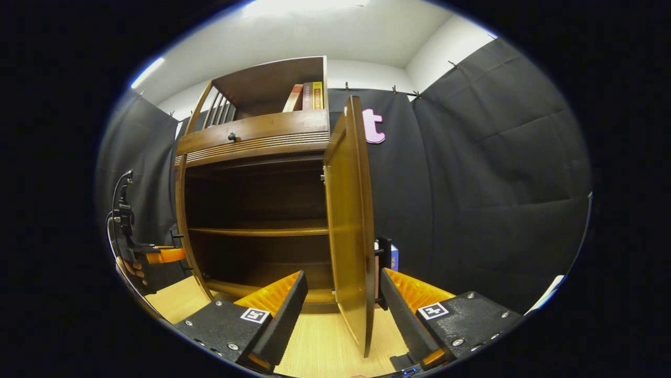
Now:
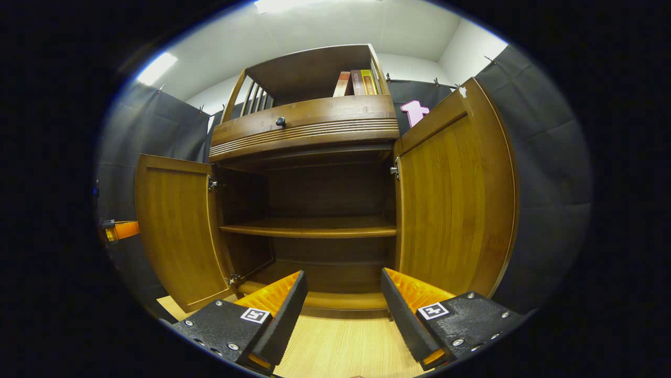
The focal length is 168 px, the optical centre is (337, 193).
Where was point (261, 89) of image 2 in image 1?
[225, 99]
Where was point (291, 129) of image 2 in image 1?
[243, 143]
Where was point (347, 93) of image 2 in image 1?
[296, 106]
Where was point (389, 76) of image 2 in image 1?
[347, 85]
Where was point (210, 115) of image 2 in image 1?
[179, 121]
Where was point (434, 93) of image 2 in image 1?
[390, 101]
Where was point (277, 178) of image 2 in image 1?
[235, 184]
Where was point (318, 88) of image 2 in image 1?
[275, 99]
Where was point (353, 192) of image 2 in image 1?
[302, 196]
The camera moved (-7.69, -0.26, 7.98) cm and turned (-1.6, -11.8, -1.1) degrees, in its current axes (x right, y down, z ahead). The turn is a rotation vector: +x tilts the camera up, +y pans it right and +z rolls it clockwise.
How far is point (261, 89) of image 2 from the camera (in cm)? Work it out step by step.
In image 1: (225, 99)
Lens distortion: too large to triangulate
Depth by eye: about 73.9 cm
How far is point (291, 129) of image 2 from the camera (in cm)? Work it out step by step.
In image 1: (243, 143)
Lens distortion: too large to triangulate
Depth by eye: about 39.8 cm
